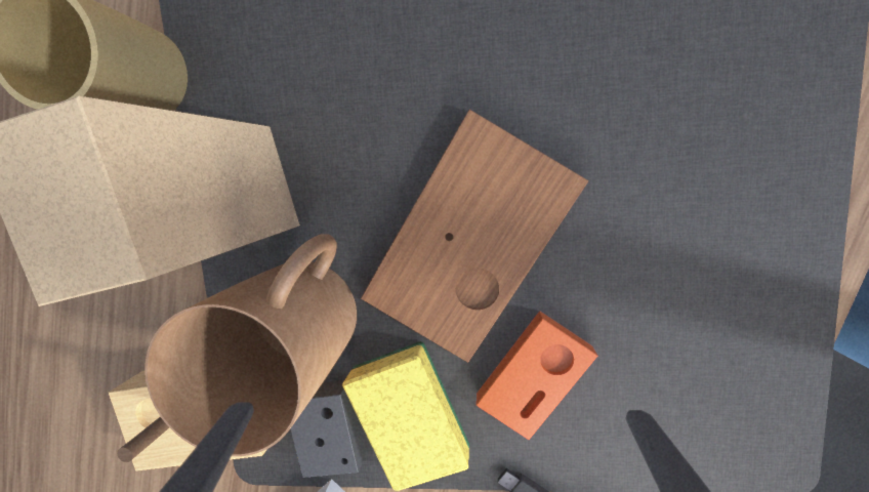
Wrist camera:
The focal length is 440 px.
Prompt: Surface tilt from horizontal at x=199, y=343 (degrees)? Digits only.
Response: 89

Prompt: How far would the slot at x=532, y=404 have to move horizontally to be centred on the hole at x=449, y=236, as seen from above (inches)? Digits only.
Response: 5.2

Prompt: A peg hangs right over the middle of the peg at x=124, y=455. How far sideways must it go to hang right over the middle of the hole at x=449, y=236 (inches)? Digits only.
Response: 8.6

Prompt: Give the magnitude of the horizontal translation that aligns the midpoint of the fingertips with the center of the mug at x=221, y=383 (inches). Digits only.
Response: 5.3

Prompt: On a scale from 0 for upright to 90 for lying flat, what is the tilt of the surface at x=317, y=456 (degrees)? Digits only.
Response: 90

